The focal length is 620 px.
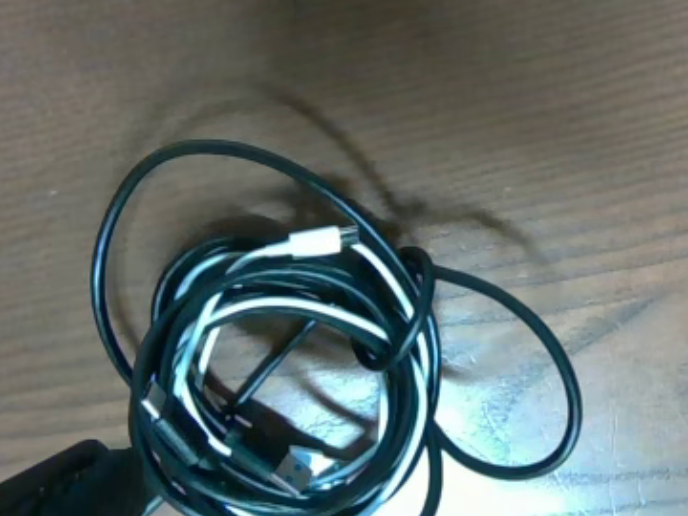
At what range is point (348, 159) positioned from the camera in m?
0.24

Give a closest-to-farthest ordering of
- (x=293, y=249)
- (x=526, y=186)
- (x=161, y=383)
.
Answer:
(x=161, y=383) → (x=293, y=249) → (x=526, y=186)

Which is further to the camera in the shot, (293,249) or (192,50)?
(192,50)

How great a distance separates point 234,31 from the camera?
24.0cm

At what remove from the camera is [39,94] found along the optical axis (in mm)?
248

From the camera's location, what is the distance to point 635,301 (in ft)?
0.77

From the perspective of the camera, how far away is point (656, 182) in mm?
231

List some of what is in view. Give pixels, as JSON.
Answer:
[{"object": "long black cable", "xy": [423, 365]}, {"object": "short white cable", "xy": [308, 245]}]

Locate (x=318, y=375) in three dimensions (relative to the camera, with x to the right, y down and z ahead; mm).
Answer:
(-9, 46, 248)

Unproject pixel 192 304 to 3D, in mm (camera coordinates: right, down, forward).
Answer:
(-47, 15, 203)

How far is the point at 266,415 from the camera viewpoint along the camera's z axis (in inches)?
9.90

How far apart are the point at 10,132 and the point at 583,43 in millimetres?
221

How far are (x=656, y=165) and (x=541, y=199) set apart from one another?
0.156ft

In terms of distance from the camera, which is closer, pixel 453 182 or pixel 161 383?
pixel 161 383

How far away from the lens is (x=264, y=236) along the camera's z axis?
0.805 feet

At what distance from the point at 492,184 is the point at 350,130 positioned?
5.8cm

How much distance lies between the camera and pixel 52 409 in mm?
257

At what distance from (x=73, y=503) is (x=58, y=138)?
190 millimetres
